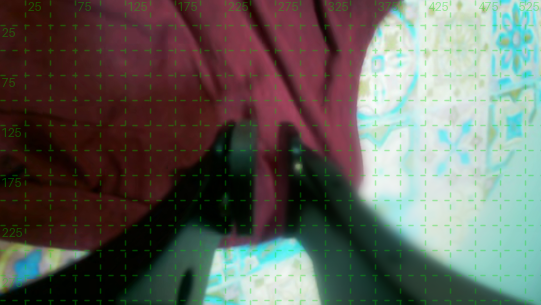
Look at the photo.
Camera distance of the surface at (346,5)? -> 197 millimetres
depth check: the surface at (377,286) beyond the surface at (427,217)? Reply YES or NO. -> NO
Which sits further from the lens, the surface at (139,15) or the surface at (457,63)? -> The surface at (457,63)
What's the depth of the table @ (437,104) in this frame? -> 247 millimetres
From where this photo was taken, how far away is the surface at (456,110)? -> 257 millimetres
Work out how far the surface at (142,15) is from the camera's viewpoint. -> 148 millimetres
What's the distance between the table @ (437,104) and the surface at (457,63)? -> 42 millimetres
